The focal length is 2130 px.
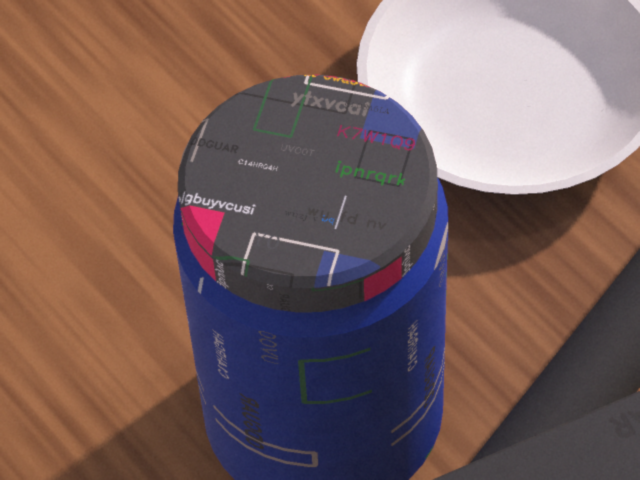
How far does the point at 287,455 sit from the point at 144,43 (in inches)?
7.22

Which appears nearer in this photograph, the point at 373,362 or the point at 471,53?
the point at 373,362

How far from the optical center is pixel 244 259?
19.82 inches

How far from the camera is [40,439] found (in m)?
0.62

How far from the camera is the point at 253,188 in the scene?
0.52m

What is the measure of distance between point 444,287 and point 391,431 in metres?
0.04

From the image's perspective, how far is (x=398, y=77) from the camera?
675 mm

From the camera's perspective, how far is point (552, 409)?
1.926 feet

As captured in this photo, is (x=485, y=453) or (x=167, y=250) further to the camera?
(x=167, y=250)

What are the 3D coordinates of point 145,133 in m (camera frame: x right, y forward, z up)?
(-0.055, 0.676, 0.034)

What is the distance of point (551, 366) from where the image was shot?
1.967ft

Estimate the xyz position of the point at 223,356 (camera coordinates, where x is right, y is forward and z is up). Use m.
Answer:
(-0.024, 0.539, -0.029)

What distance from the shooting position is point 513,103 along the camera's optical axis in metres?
0.67

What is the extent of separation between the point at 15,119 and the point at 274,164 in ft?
0.61

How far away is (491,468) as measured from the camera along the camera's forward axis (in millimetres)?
434

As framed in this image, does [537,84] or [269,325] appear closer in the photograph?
[269,325]

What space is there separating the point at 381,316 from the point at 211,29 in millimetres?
208

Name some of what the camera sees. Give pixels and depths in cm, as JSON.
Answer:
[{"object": "bowl", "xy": [512, 85], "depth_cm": 67.6}]
